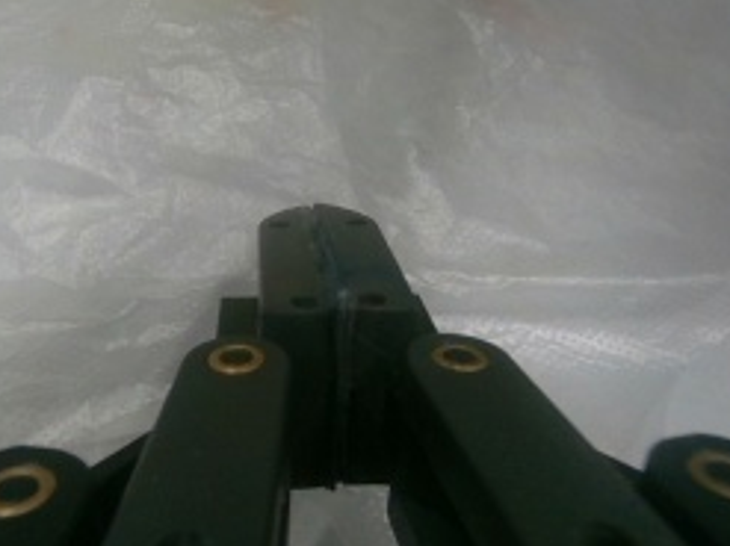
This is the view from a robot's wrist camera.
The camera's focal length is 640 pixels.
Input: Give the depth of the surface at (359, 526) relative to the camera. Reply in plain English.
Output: Roughly 89 millimetres from the viewpoint.
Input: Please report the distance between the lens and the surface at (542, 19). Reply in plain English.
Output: Around 156 millimetres.
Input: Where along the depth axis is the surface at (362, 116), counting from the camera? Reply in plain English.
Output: 133 millimetres or so.
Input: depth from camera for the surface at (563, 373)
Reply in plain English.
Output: I'd estimate 113 millimetres.
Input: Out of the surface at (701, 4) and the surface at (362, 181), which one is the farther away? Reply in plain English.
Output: Probably the surface at (701, 4).
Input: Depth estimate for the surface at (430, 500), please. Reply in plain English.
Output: Approximately 75 millimetres.
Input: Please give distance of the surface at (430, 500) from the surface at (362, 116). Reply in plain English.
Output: About 82 millimetres, straight-line.
